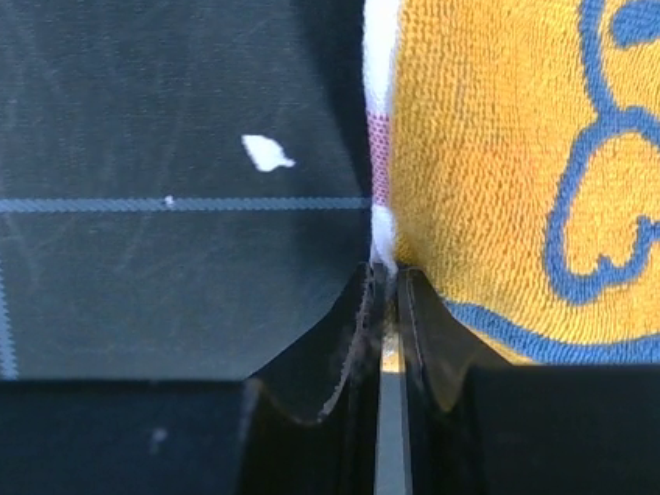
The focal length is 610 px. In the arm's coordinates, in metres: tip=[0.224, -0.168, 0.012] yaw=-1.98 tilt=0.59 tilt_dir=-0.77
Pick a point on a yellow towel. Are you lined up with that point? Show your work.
Yellow towel: pixel (645, 117)
Where the gripper would land: (389, 285)
Offset right in the picture ≈ 0.061 m
Offset up in the picture ≈ 0.040 m
Picture right, in the arm's axes = (cos(yaw), sin(yaw)) = (cos(-1.98), sin(-1.98)) = (-0.398, -0.917)
Picture up, in the arm's axes = (-sin(yaw), cos(yaw)) = (0.917, -0.398)
Move = offset right · picture right + offset up · picture up = 0.061 · (-0.398, -0.917) + 0.040 · (0.917, -0.398) = (0.012, -0.072) m
New position = tip + move = (0.224, -0.168) + (0.012, -0.072) = (0.236, -0.240) m
Distance to move = √(0.012² + (-0.072)²) = 0.073 m
Lined up (within 0.02 m)? 0.073 ≥ 0.02, so no
